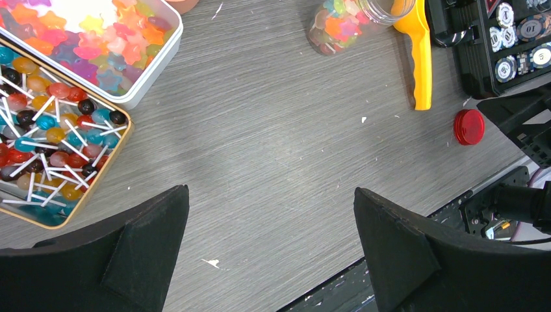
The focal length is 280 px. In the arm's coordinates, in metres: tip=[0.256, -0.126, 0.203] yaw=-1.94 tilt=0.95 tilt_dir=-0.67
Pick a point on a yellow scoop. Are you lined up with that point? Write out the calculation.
Yellow scoop: at (412, 25)
Spot straight below the gripper: (209, 176)
Gap right in the picture ≈ 0.269 m
Gap up in the picture ≈ 0.207 m
Picture right, in the arm's axes = (cos(yaw), sin(yaw)) = (cos(-1.94), sin(-1.94)) = (-0.361, -0.933)
Picture up, in the arm's axes = (-sin(yaw), cos(yaw)) = (0.933, -0.361)
Move = gap right × picture right + gap up × picture up = 0.269 × (-0.361, -0.933) + 0.207 × (0.933, -0.361) = (0.096, -0.326) m
Goal = tip + move = (0.256, -0.126) + (0.096, -0.326) = (0.352, -0.452) m
Length of the move = √(0.096² + (-0.326)²) = 0.340 m
Lined up (within 0.02 m)? 0.340 ≥ 0.02, so no
